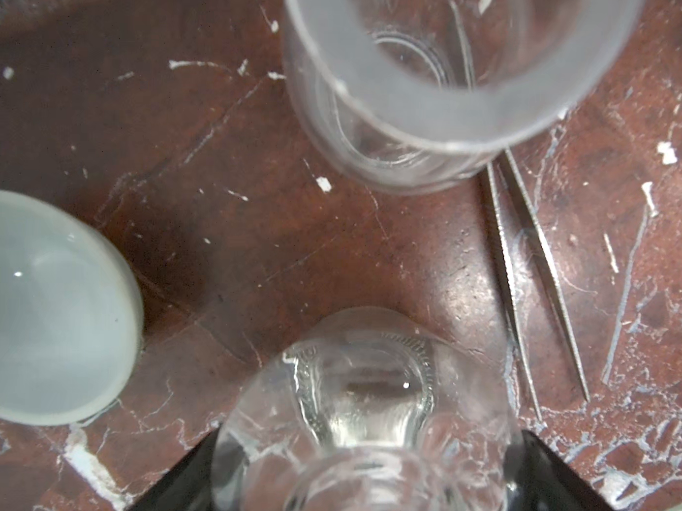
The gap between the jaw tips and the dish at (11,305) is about 11.5 cm.
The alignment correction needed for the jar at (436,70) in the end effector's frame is 2.2 cm to the right and 9.1 cm up.
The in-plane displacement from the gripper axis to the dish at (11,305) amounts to 10.8 cm to the left and 3.1 cm up.
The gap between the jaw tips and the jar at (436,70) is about 11.0 cm.
